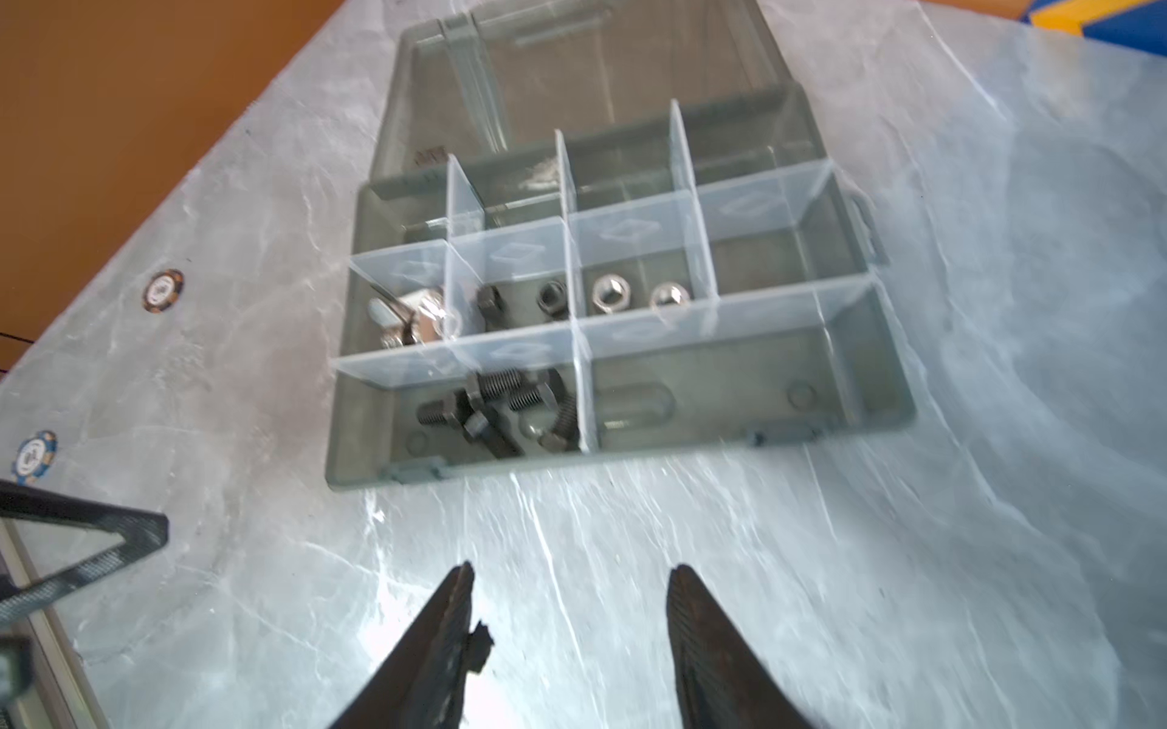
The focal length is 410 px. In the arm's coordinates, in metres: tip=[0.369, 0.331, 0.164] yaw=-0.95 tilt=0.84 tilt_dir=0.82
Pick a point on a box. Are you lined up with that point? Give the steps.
Box: pixel (669, 451)
Spot straight below the gripper: (621, 542)
Gap right in the image: about 0.029 m
Gap up in the image: about 0.044 m
Image right, in the arm's axes = (cos(yaw), sin(yaw)) = (cos(-0.95), sin(-0.95)) = (0.582, -0.813)
Image up, in the arm's axes = (-sin(yaw), cos(yaw)) = (0.813, 0.582)
Move = gap right * image right + gap up * image up = 0.029 * (0.582, -0.813) + 0.044 * (0.813, 0.582) = (0.053, 0.002) m
Goal = tip + move = (0.369, 0.331) + (0.053, 0.002) = (0.422, 0.333) m
Distance to move = sqrt(0.053^2 + 0.002^2) = 0.053 m
Lined up (within 0.02 m)? 0.053 >= 0.02, so no
